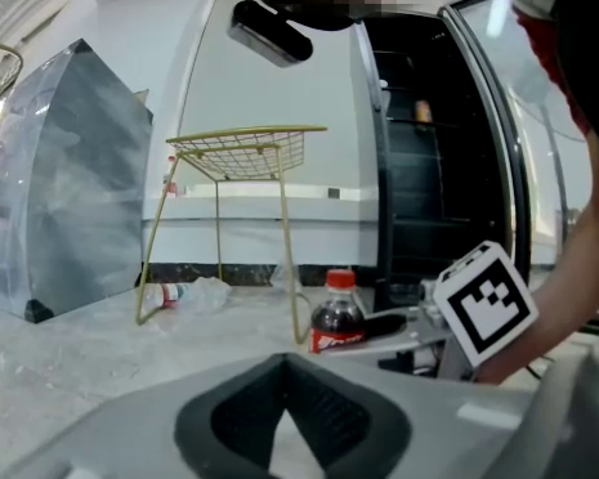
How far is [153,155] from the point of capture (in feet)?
2.412

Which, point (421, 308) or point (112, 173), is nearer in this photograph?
point (421, 308)

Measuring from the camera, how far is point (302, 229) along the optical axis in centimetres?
85.4

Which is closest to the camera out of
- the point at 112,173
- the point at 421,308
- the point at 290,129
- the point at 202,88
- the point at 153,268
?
the point at 421,308

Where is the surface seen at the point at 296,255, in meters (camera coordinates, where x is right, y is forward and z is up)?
(-0.010, 0.848, -0.071)

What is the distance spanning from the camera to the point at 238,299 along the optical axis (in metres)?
0.616

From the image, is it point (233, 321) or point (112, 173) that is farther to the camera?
point (112, 173)

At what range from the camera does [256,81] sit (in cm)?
101.7

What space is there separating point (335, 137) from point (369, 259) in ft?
2.805

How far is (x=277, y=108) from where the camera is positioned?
103.6cm

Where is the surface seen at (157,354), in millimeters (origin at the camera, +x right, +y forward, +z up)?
(-241, 246, -197)

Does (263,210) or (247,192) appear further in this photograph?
(247,192)

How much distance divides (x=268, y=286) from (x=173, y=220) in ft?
1.719

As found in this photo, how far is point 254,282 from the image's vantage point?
816 millimetres

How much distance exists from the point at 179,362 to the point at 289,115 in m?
1.240

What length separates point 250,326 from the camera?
41.0 cm

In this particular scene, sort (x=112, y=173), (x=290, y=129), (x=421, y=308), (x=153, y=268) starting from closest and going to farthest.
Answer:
(x=421, y=308)
(x=290, y=129)
(x=112, y=173)
(x=153, y=268)

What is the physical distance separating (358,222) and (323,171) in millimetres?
386

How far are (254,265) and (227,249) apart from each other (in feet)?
0.459

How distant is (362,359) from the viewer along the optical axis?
0.149 meters

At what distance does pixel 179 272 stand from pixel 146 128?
68.5 cm

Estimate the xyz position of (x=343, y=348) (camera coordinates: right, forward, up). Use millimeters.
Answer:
(44, 168, -103)

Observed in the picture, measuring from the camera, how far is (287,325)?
17.05 inches
